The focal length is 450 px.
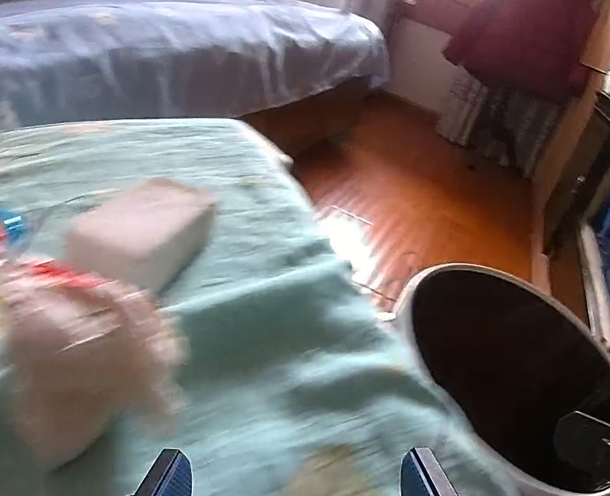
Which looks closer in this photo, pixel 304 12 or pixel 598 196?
pixel 598 196

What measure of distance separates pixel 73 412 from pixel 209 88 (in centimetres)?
77.8

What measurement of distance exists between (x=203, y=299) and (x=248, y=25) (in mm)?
876

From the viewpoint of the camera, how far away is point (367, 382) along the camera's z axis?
187 mm

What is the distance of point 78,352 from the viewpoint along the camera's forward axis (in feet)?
0.39

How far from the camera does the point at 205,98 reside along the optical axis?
812mm

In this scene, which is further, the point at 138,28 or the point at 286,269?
the point at 138,28

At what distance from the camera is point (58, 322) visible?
10.8 centimetres

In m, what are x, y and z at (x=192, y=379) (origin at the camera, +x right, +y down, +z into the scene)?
(-0.045, 0.052, 0.173)

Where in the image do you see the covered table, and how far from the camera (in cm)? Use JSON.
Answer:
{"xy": [239, 329], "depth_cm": 19.5}

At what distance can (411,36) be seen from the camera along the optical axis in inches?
92.72

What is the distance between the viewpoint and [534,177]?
2.10 meters

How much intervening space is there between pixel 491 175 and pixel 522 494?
209.6 cm

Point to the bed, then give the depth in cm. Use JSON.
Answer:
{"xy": [79, 51], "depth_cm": 53.1}

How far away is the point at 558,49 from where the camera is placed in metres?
1.63

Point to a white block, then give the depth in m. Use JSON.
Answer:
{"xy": [144, 230], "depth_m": 0.199}

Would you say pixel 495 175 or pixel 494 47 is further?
pixel 495 175

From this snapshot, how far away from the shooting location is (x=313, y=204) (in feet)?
4.36

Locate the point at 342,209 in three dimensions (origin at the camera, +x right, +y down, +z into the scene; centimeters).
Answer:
(11.0, -11.5, 134.7)

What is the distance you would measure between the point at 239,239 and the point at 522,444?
0.30 m
